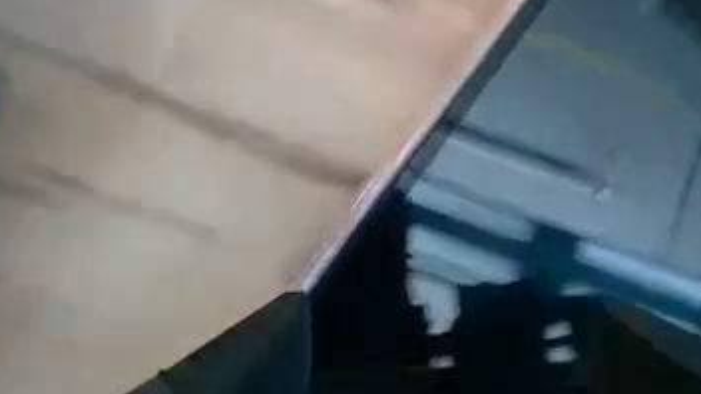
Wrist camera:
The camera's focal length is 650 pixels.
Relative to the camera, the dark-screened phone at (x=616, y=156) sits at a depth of 13.6 cm.
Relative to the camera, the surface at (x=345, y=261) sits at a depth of 13.2 cm.
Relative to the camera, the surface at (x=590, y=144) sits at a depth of 13.5 cm.
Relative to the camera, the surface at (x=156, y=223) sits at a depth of 13.6 cm.
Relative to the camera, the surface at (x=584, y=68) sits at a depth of 13.7 cm.
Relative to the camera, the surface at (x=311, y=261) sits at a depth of 13.6 cm.
